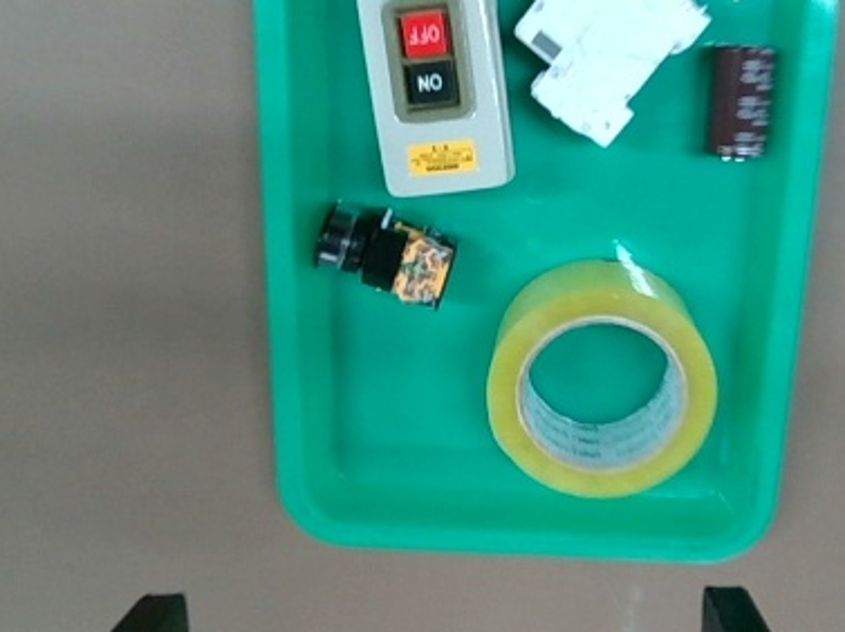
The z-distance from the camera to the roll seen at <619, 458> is 43.6 cm.
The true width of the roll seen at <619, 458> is 10.7 cm.
